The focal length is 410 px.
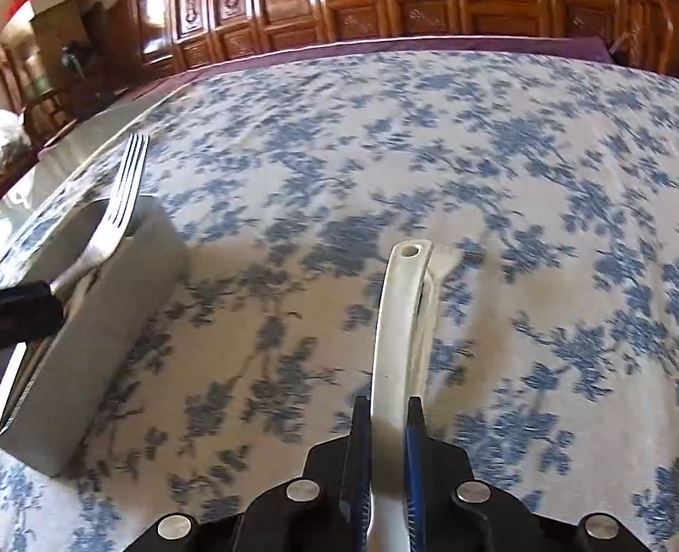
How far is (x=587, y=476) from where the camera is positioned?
13.5 cm

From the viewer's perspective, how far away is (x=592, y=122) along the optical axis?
13.16 inches

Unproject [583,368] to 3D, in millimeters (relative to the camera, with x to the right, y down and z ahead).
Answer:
(117, 43, 171)

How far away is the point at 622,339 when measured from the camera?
175 mm

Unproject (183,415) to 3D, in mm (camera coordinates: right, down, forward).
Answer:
(-87, 74, 207)

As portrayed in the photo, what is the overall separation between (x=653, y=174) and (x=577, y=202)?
0.095 m

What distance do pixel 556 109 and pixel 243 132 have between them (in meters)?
0.348

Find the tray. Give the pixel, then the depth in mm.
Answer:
(121, 286), 240 mm

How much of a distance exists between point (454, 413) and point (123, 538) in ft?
0.595

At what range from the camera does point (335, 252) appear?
0.884ft

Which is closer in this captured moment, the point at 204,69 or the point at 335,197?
the point at 335,197

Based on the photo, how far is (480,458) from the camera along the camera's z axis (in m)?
0.156

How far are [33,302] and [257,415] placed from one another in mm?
121

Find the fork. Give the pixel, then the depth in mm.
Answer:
(117, 219), 240 mm

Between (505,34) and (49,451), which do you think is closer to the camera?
(49,451)

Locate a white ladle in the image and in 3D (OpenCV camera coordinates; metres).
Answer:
(400, 327), at (0.019, 0.016, 0.131)

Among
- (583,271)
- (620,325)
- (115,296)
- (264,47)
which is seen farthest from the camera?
(264,47)

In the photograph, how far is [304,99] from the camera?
1.633 feet

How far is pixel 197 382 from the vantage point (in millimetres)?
221

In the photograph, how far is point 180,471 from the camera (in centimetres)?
18.3
